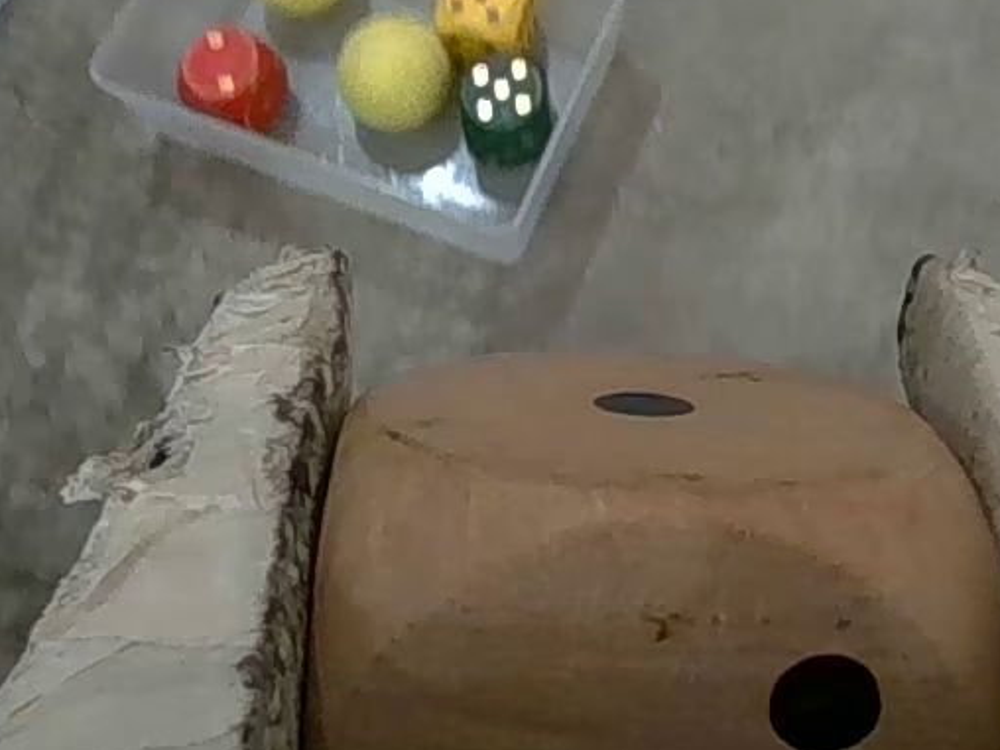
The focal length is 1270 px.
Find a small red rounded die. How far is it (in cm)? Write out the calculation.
Position in the image: (233, 79)
Endpoints: (185, 55), (286, 95)
Size in the image = √((286 - 185)² + (95 - 55)²) = 109 px
Physical size ≈ 6.1 cm
Depth = focal length × physical size / size in the image = 1270 × 6.1 / 109 = 71.1 cm
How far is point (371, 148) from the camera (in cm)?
76.1
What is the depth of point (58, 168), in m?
0.782
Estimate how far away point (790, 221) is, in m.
0.729
